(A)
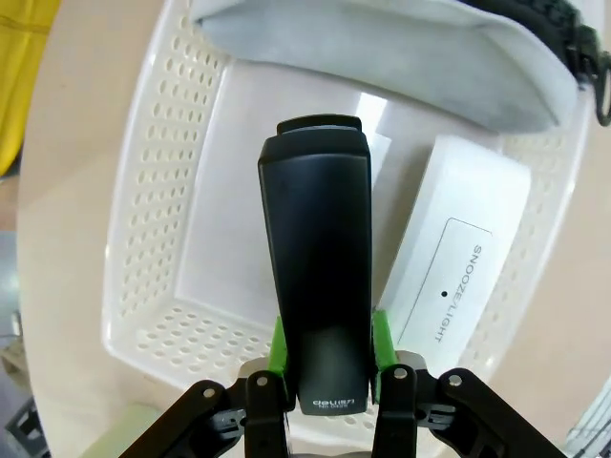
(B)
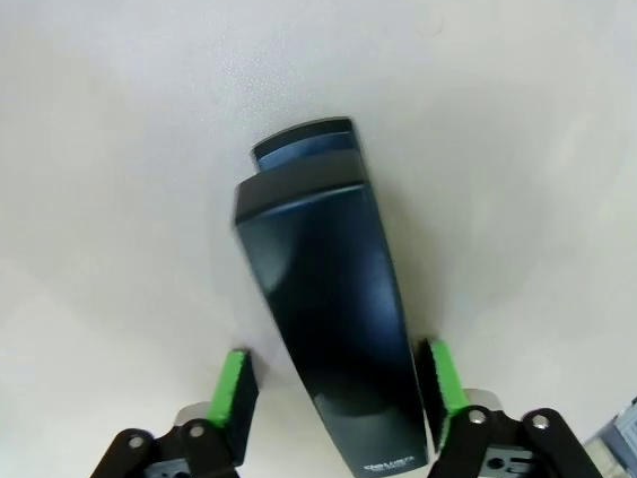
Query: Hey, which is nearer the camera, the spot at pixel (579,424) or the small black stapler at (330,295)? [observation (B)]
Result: the small black stapler at (330,295)
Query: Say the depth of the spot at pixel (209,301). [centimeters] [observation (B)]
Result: 14.9 centimeters
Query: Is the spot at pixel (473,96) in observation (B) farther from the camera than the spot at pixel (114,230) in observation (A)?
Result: no
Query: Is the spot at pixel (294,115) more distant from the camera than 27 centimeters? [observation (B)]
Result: no
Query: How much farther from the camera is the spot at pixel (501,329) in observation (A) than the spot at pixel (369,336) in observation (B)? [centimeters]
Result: 8.1 centimeters
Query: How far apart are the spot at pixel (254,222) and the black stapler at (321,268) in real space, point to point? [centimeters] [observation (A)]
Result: 13.9 centimeters
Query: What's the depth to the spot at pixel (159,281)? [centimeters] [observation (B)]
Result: 14.7 centimeters
